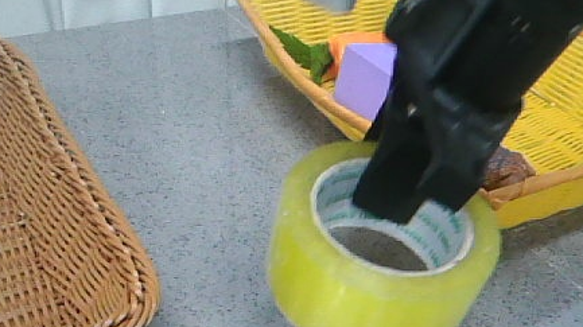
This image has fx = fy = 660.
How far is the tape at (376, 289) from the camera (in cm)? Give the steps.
Physical span ≈ 9.8 cm
Opposite edges: (278, 211), (470, 305)
Span in the image = √((470 - 278)² + (305 - 211)²) = 214 px
Depth = focal length × physical span / span in the image = 660 × 9.8 / 214 = 30.2 cm
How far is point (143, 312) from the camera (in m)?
0.311
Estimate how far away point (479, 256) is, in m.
0.306
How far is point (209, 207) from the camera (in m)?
0.484
